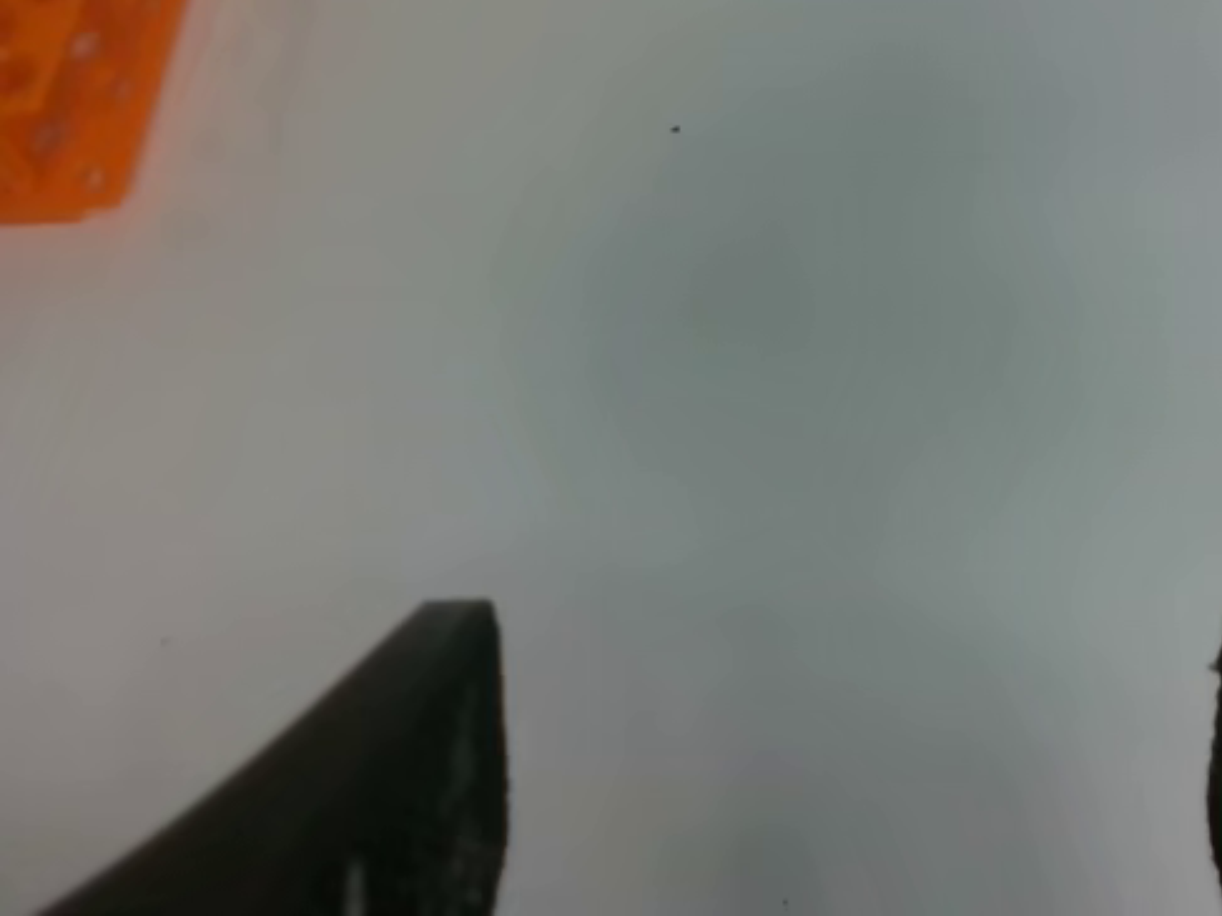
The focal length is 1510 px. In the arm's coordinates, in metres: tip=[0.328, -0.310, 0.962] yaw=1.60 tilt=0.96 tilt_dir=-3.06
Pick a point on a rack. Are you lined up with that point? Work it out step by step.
Rack: pixel (76, 13)
Going straight down, the gripper lands: below the image
Offset right in the image ≈ -0.214 m
Offset up in the image ≈ 0.259 m
Image right, in the arm's axes = (cos(yaw), sin(yaw)) = (cos(1.60), sin(1.60)) = (-0.029, 1.000)
Image up, in the arm's axes = (-sin(yaw), cos(yaw)) = (-1.000, -0.029)
Move = offset right · image right + offset up · image up = -0.214 · (-0.029, 1.000) + 0.259 · (-1.000, -0.029) = (-0.253, -0.222) m
New position = tip + move = (0.328, -0.310) + (-0.253, -0.222) = (0.075, -0.532) m
Length of the move = √((-0.253)² + (-0.222)²) = 0.337 m
Lined up (within 0.02 m)? 0.337 ≥ 0.02, so no
